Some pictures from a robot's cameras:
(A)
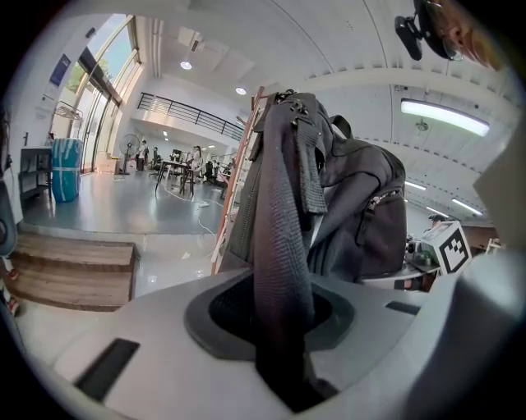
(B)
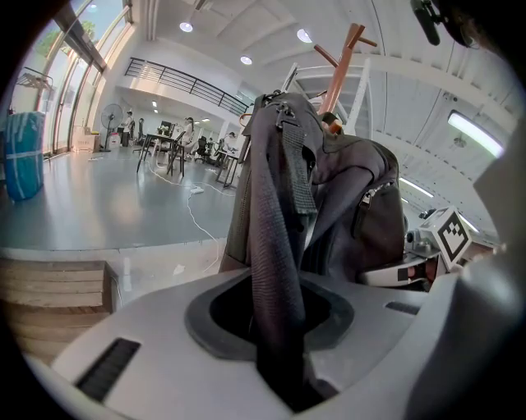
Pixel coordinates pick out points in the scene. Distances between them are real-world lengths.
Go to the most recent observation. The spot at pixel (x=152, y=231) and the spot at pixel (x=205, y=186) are 166.7 centimeters apart.
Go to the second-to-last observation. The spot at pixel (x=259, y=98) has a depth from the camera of 64.3 centimeters.
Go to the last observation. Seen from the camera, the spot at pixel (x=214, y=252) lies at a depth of 113.6 centimeters.
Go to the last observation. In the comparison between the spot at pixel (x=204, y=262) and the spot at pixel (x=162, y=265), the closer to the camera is the spot at pixel (x=162, y=265).
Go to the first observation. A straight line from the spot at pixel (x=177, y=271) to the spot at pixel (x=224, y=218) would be 96.3 centimeters long.
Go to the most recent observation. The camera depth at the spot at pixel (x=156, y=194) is 138.3 centimeters.
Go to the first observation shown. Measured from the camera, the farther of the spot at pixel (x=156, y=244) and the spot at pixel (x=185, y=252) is the spot at pixel (x=185, y=252).
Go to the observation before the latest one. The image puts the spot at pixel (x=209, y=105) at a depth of 491.2 centimeters.
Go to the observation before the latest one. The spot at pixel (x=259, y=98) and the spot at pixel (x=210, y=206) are 232.9 centimeters apart.
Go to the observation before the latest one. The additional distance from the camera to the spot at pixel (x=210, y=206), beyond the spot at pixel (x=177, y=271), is 145.6 centimeters.
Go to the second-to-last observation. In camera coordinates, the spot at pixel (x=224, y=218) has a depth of 80.5 centimeters.
